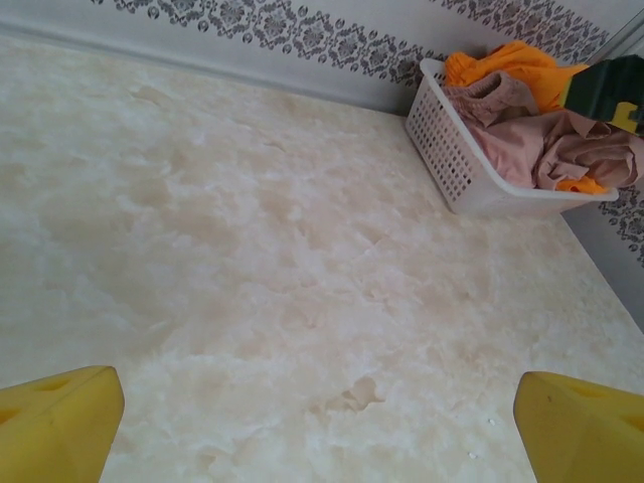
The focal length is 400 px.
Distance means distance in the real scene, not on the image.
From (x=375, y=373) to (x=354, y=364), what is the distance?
24mm

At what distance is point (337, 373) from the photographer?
365 millimetres

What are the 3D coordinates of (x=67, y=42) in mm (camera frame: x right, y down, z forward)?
(-286, -234, 452)

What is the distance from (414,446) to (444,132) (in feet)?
1.361

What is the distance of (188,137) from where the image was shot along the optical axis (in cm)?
44.2

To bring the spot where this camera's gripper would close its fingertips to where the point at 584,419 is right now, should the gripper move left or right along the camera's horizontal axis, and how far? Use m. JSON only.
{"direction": "right", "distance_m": 0.048}

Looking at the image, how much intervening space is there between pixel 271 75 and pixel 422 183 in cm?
27.8

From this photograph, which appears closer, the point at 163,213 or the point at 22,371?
the point at 22,371

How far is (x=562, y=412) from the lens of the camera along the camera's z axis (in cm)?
7.8

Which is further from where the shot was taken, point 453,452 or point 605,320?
point 605,320

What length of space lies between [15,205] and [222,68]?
13.21 inches

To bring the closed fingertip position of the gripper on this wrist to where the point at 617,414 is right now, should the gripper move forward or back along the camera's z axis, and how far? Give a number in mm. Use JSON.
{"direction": "back", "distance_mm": 24}

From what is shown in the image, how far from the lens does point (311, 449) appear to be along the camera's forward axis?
317mm

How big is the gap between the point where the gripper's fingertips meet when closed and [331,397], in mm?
275

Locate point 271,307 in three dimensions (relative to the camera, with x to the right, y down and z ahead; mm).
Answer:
(-41, 59, 372)

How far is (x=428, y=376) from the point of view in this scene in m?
0.409

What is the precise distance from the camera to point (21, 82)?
384 mm

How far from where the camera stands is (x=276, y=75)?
1.932 feet

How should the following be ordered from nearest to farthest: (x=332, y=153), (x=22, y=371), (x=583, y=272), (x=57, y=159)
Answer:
(x=22, y=371)
(x=57, y=159)
(x=332, y=153)
(x=583, y=272)

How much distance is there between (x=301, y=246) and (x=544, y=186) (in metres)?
0.406

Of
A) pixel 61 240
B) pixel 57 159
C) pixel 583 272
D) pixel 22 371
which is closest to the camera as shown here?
pixel 22 371

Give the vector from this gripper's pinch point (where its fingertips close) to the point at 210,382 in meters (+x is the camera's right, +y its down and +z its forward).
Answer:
(-0.083, 0.075, 0.218)

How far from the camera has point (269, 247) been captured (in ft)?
1.345

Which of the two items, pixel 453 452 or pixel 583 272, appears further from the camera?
pixel 583 272

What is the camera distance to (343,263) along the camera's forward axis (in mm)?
443

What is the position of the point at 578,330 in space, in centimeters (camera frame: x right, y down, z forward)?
(38.7, 12.6, 57.6)

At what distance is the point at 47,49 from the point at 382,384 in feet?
1.619
